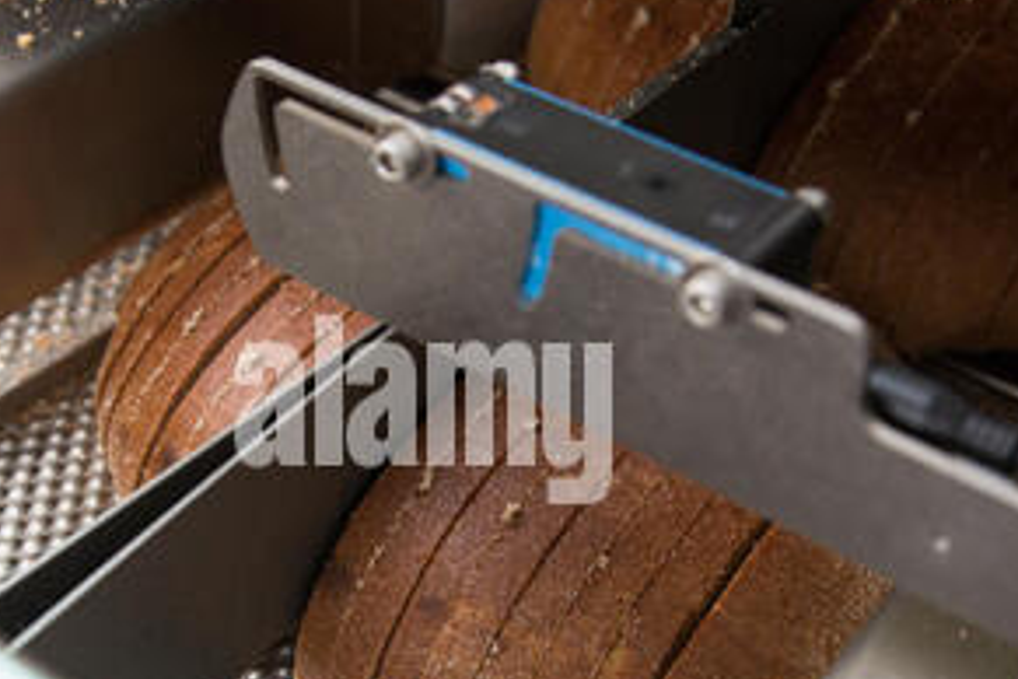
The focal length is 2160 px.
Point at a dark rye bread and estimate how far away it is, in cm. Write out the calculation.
Position in the image: (568, 628)
Edges: (302, 628), (855, 628)
Size in pixels = 855 - 302 = 553 px
Actual size ≈ 16.0 cm
Depth = focal length × actual size / size in pixels = 2160 × 16.0 / 553 = 62.5 cm
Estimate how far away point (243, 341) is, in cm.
66.7
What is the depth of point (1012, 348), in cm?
78.6
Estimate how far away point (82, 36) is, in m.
0.65
